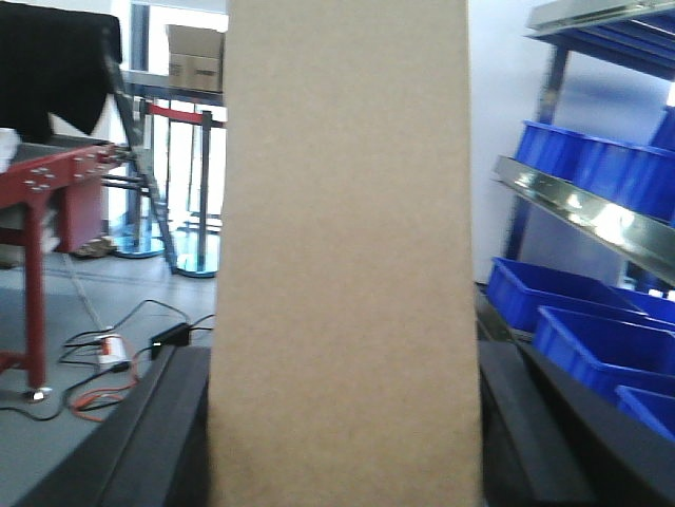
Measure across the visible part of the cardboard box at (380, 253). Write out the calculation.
Physical span ≈ 4.4 cm
Edges: (222, 253), (470, 253)
Span in pixels = 470 - 222 = 248 px
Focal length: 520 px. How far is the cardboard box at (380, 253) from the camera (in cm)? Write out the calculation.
Distance = focal length * physical span / span in pixels = 520 * 4.4 / 248 = 9.2 cm
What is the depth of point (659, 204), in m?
1.23
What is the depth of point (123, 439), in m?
0.08
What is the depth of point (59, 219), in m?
1.72
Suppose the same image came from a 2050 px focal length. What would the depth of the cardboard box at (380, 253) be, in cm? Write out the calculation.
Distance = focal length * physical span / span in pixels = 2050 * 4.4 / 248 = 36.4 cm
